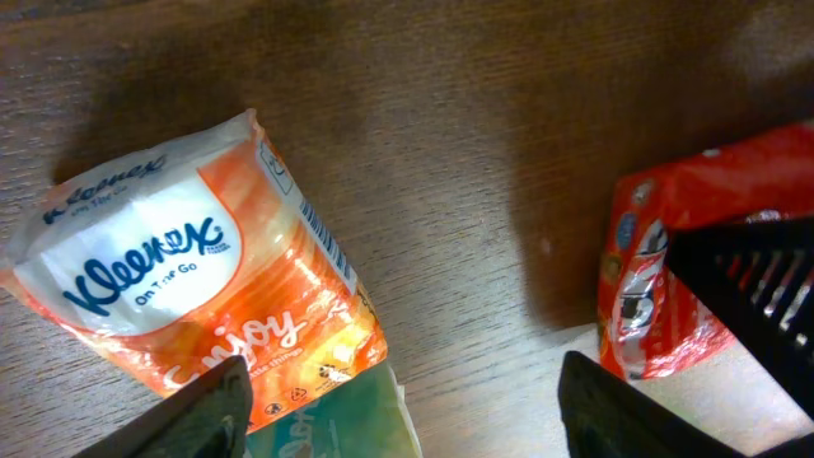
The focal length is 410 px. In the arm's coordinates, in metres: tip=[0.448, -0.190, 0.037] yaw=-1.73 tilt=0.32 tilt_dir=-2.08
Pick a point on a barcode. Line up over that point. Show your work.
Barcode: at (326, 239)
Where the gripper would land: (379, 306)
Offset right in the image ~ -0.012 m
Offset up in the image ~ 0.024 m
Image right, in the arm's axes = (cos(yaw), sin(yaw)) = (cos(-1.73), sin(-1.73)) = (-0.159, -0.987)
Image up, in the arm's axes = (-sin(yaw), cos(yaw)) = (0.987, -0.159)
Move = offset right * image right + offset up * image up = -0.012 * (-0.159, -0.987) + 0.024 * (0.987, -0.159) = (0.026, 0.008) m
New position = tip + move = (0.448, -0.190) + (0.026, 0.008) = (0.474, -0.182) m
Length of the move = sqrt(0.026**2 + 0.008**2) = 0.027 m
Already lined up (within 0.02 m)? 0.027 >= 0.02, so no
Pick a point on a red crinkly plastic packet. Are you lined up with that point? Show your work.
Red crinkly plastic packet: at (744, 183)
Where the gripper would land: (379, 306)
Offset right in the image ~ 0.123 m
Offset up in the image ~ 0.022 m
Image right, in the arm's axes = (cos(yaw), sin(yaw)) = (cos(-1.73), sin(-1.73)) = (-0.159, -0.987)
Image up, in the arm's axes = (-sin(yaw), cos(yaw)) = (0.987, -0.159)
Move = offset right * image right + offset up * image up = 0.123 * (-0.159, -0.987) + 0.022 * (0.987, -0.159) = (0.002, -0.125) m
New position = tip + move = (0.448, -0.190) + (0.002, -0.125) = (0.450, -0.315) m
Length of the move = sqrt(0.002**2 + (-0.125)**2) = 0.125 m
Lined up (within 0.02 m)? 0.125 >= 0.02, so no
